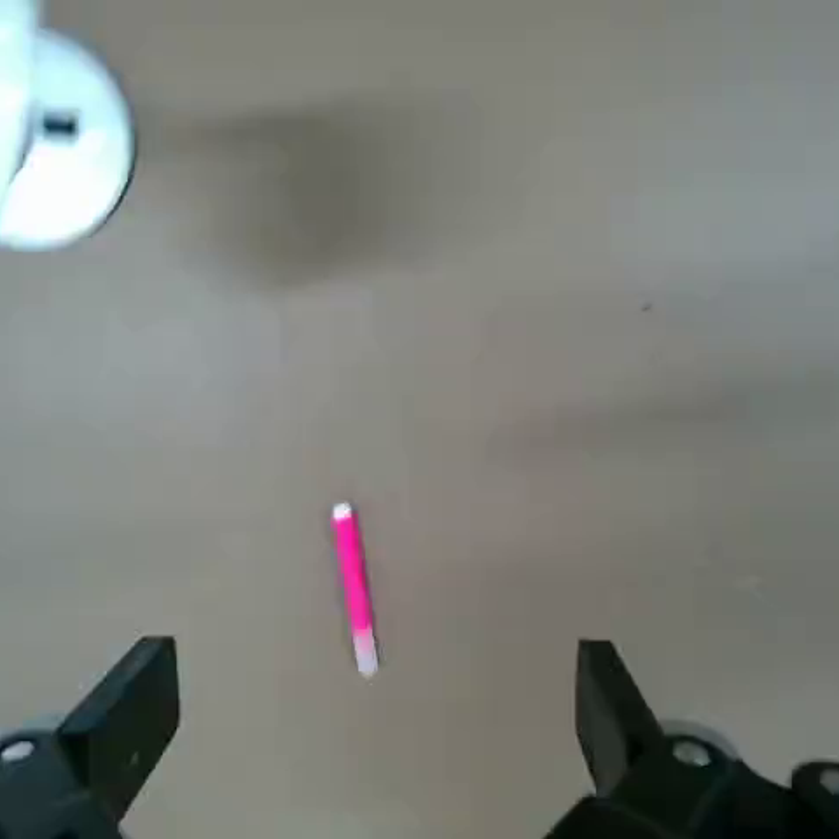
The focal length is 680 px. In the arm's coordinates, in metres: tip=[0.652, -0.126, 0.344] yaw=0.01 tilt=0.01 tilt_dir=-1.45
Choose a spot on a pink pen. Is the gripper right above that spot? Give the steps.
Pink pen: pixel (346, 528)
Spot straight below the gripper: (413, 433)
Gap right in the picture ≈ -0.050 m
Gap up in the picture ≈ -0.070 m
Picture right, in the arm's axes = (cos(yaw), sin(yaw)) = (cos(0.01), sin(0.01)) = (1.000, 0.010)
Picture up, in the arm's axes = (-sin(yaw), cos(yaw)) = (-0.010, 1.000)
Move = gap right * picture right + gap up * picture up = -0.050 * (1.000, 0.010) + (-0.070) * (-0.010, 1.000) = (-0.049, -0.071) m
Target = tip + move = (0.652, -0.126) + (-0.049, -0.071) = (0.603, -0.197) m
Length of the move = sqrt((-0.049)^2 + (-0.071)^2) = 0.086 m
Lined up (within 0.02 m)? 0.086 >= 0.02, so no
